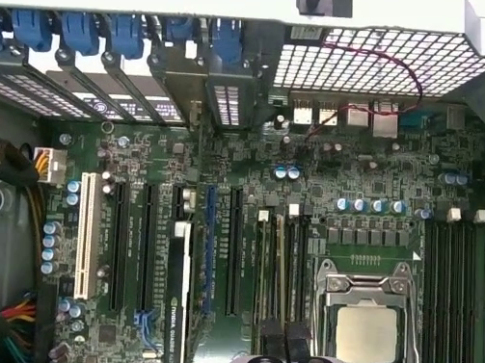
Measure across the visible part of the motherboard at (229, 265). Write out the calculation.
True size ≈ 30.9 cm
Opposite edges: (42, 270), (476, 259)
Size in the image = sqrt((476 - 42)^2 + (270 - 259)^2) = 434 px
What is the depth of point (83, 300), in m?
0.268
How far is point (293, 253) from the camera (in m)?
0.275
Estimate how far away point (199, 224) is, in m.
0.208
